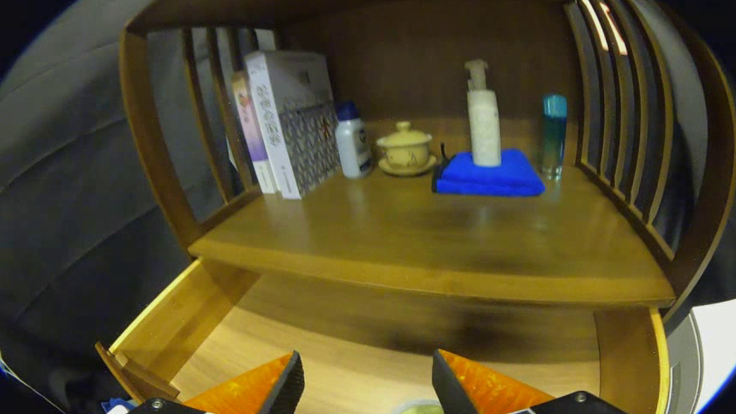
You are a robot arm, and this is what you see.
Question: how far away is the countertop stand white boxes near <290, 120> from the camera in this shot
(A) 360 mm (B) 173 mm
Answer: (A) 360 mm

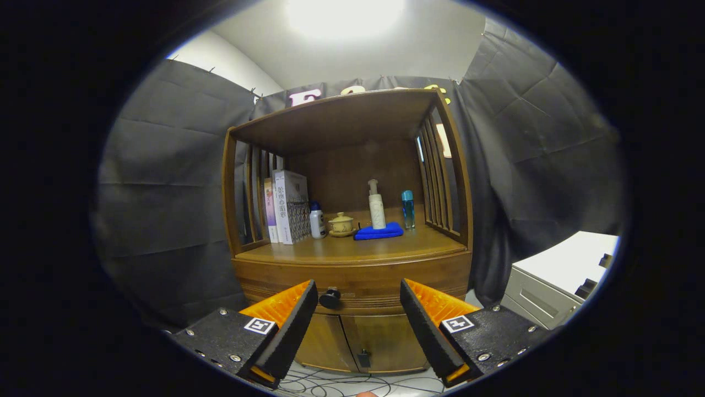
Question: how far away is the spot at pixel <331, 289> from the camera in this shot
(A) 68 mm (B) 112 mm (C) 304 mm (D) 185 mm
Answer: (C) 304 mm

